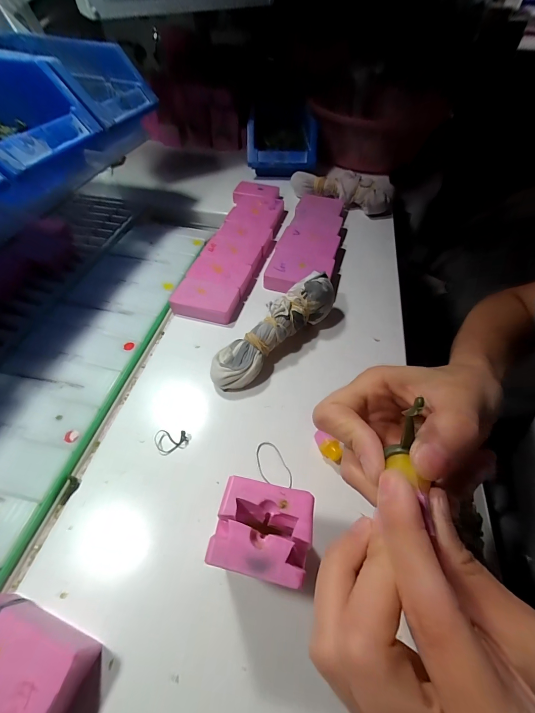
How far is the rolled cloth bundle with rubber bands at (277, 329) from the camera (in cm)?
29.7
